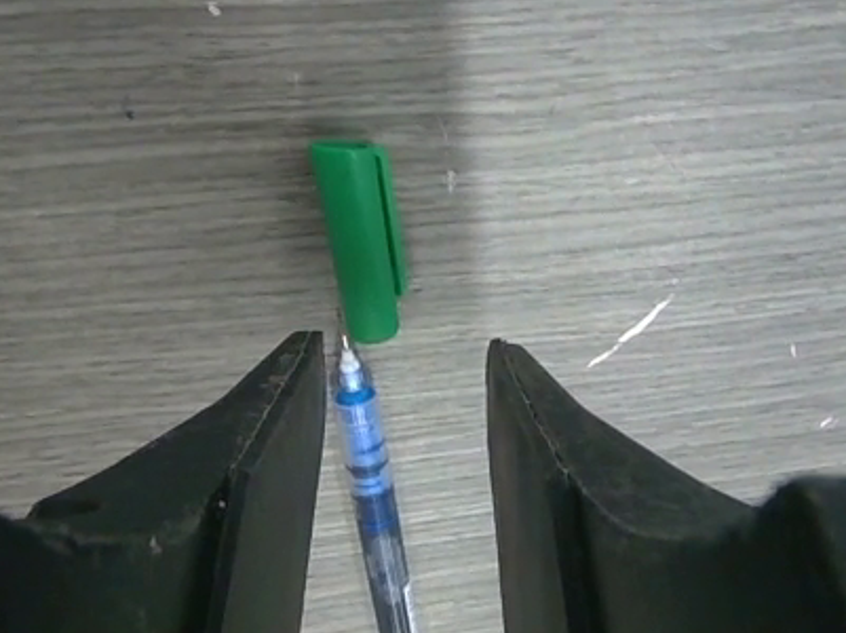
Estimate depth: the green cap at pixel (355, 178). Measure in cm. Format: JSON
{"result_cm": 15.3}
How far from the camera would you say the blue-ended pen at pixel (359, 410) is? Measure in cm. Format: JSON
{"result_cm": 17.2}
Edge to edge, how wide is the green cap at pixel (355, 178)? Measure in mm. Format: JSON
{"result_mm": 14}
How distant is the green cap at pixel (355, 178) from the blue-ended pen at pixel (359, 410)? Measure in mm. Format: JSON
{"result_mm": 50}
